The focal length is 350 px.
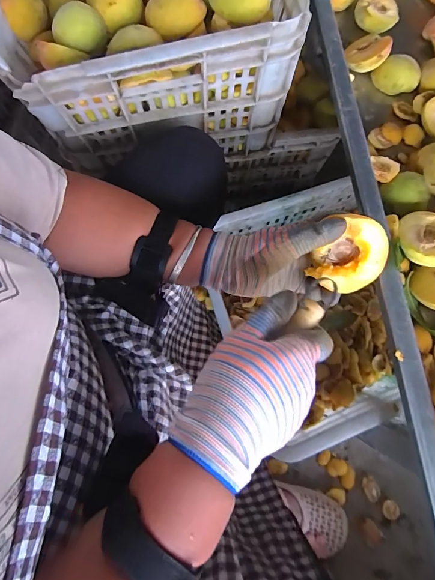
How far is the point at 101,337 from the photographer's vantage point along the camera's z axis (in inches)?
15.15

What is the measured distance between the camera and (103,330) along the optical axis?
1.264 feet

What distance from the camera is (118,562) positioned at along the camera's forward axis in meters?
0.235

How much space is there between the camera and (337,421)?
21.96 inches

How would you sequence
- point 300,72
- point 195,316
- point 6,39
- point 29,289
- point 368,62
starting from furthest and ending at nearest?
point 300,72 > point 195,316 > point 368,62 > point 6,39 > point 29,289

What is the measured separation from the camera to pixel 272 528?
0.461 meters

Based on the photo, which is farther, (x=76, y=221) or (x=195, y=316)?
(x=195, y=316)

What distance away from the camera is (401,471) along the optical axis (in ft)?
2.522

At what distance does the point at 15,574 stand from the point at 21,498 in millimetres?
28

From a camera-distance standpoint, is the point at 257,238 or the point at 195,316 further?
the point at 195,316

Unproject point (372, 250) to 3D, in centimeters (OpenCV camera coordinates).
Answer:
(14.9, -4.5, 34.4)

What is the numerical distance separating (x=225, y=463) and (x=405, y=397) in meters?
0.202

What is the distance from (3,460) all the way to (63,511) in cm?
11.3

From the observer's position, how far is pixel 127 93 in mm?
363

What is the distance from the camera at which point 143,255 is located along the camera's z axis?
34.9cm

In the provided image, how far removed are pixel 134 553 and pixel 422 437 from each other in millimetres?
256

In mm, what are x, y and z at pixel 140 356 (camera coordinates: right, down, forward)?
(-84, 63, 399)

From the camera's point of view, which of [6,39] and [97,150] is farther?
[97,150]

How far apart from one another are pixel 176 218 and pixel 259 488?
1.187 ft

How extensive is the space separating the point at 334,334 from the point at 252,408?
406 mm

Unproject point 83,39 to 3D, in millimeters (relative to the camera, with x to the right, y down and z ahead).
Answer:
(-145, -272, 324)

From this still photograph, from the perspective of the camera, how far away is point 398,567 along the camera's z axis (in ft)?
2.537

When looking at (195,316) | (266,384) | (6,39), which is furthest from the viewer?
(195,316)
